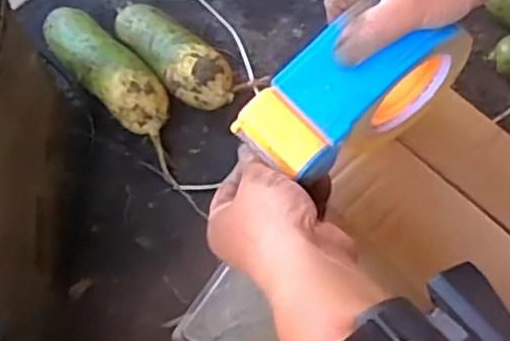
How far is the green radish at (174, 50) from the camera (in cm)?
86.9
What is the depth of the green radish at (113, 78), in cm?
85.2
